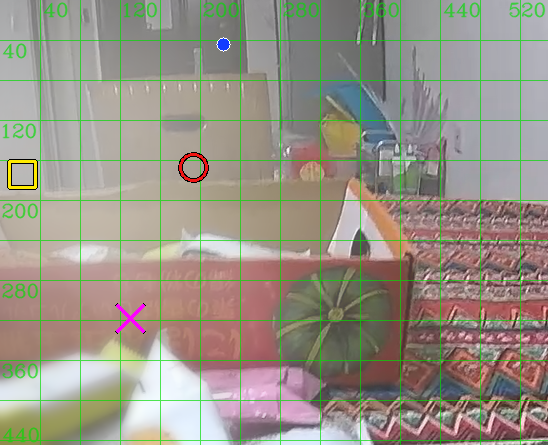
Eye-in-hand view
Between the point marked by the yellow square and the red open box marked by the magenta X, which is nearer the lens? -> red open box marked by the magenta X
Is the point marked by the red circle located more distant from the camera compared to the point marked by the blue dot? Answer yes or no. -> no
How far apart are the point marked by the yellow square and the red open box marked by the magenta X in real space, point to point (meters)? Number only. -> 3.20
